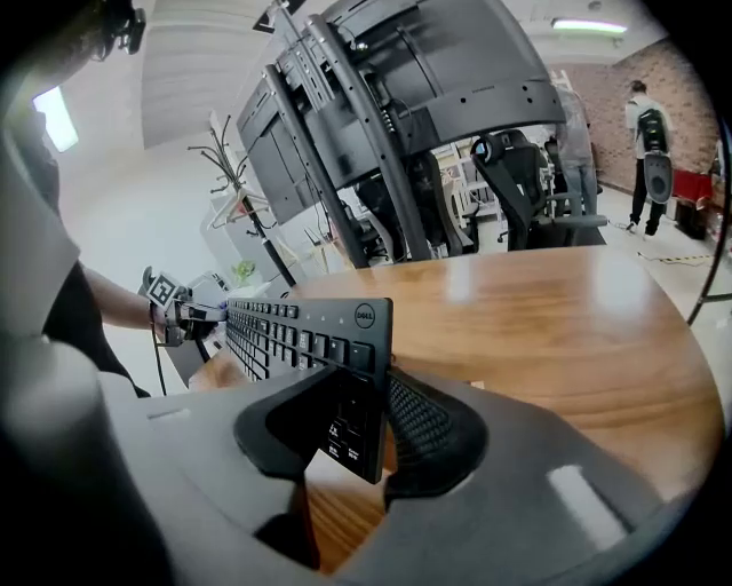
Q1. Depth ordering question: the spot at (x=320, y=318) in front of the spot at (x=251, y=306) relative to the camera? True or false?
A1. true

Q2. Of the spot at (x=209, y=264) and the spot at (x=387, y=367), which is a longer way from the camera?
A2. spot at (x=209, y=264)

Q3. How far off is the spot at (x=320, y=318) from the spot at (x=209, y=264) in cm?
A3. 208.5

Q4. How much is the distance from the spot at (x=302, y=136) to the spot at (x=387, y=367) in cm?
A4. 58.0

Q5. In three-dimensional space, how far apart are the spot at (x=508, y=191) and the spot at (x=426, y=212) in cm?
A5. 42.2

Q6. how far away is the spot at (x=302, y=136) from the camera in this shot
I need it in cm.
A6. 37.2

